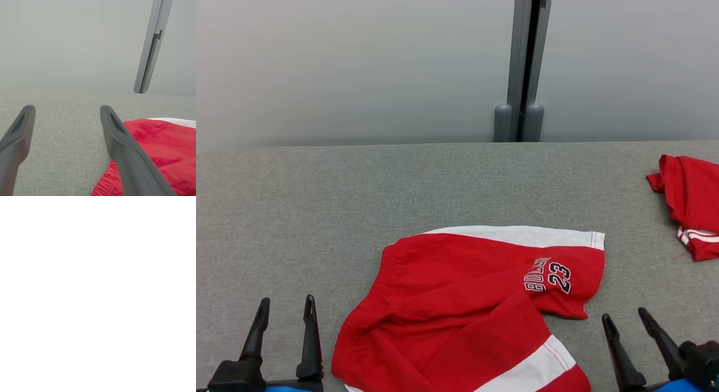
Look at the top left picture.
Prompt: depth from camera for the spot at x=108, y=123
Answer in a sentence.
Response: The spot at x=108, y=123 appears at a camera distance of 9.0 cm.

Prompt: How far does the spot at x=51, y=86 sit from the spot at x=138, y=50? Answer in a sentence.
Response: Measured point to point, the spot at x=138, y=50 and the spot at x=51, y=86 are 40.2 cm apart.

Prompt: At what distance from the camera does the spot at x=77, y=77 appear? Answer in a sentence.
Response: The distance from the camera to the spot at x=77, y=77 is 75.8 cm.

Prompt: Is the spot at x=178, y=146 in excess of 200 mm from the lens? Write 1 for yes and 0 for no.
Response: 1

